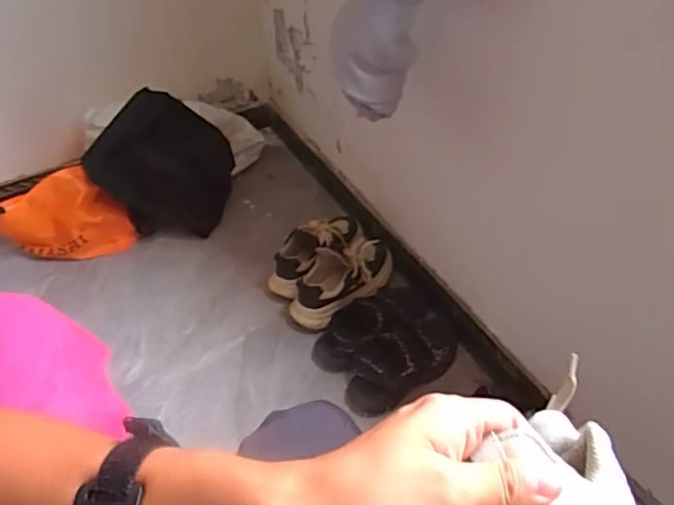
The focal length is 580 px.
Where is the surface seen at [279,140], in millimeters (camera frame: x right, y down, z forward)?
(-208, -407, 2088)

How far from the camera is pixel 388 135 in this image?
142.0 centimetres

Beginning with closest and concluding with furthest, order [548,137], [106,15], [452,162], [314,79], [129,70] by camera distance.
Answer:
1. [548,137]
2. [452,162]
3. [314,79]
4. [106,15]
5. [129,70]

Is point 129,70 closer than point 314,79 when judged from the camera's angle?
No

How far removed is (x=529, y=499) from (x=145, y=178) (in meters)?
1.567

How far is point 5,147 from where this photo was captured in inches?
76.59

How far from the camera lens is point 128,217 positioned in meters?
1.669

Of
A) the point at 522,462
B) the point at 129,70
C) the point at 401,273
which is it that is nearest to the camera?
the point at 522,462

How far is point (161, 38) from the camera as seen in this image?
192.0 centimetres

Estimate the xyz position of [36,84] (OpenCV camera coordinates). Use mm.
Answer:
(-1066, -597, 1999)

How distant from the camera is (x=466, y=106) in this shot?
1.224 metres

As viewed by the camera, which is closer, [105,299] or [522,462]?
[522,462]

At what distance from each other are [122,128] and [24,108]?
58.1 cm

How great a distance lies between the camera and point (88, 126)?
1.755 m

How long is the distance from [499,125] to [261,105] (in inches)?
43.34

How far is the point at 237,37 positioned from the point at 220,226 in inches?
25.57

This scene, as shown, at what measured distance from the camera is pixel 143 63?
78.81 inches

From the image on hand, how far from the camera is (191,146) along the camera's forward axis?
5.337 feet

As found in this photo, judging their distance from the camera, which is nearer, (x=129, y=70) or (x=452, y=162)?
(x=452, y=162)

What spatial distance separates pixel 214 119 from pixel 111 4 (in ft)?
1.559

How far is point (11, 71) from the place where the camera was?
1931 mm

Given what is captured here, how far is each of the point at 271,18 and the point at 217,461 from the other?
1732 millimetres

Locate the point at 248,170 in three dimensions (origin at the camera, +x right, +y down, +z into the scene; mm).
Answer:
(-297, -276, 1931)
